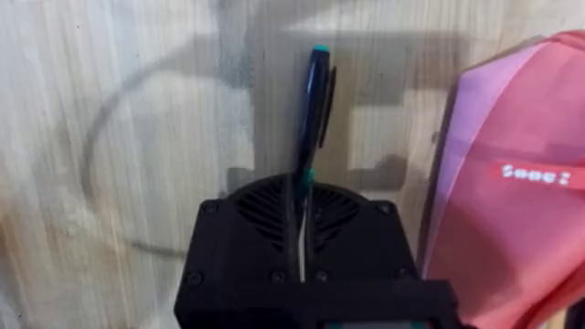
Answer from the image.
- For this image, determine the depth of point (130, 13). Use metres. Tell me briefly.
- The range from the camera to point (130, 13) is 0.179 metres.
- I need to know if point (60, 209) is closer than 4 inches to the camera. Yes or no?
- no
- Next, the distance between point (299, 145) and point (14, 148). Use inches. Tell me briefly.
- Measured in 3D, the distance from point (299, 145) to point (14, 148) is 6.8 inches.
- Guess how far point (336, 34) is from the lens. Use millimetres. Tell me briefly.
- The z-distance from the camera to point (336, 34) is 183 millimetres.
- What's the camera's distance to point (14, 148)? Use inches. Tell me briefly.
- Looking through the camera, point (14, 148) is about 8.0 inches away.
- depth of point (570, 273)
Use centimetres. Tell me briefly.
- Measured from the camera, point (570, 273) is 14.0 centimetres away.
